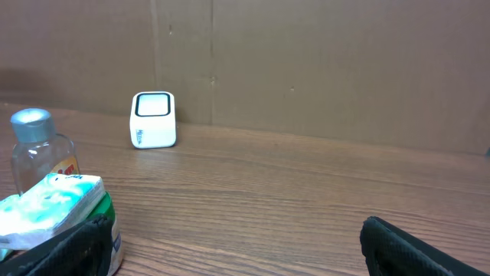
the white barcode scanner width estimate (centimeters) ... 8.7
